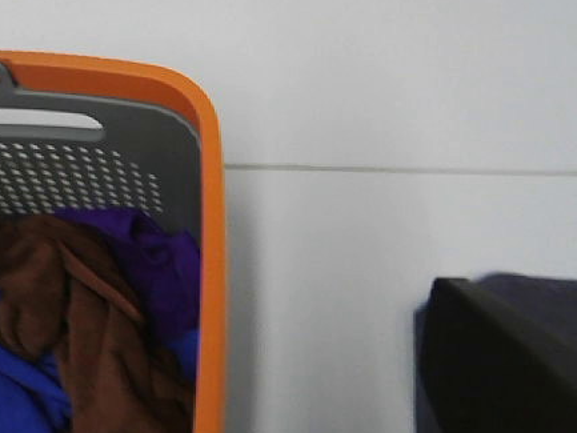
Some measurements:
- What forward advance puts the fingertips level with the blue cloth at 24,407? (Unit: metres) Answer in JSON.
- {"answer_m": 0.203}
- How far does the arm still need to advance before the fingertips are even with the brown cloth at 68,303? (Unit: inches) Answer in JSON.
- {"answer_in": 9.6}
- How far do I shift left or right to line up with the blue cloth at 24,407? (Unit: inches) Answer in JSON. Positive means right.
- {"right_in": -3.9}
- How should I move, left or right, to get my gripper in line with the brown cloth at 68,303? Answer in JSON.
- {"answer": "left"}
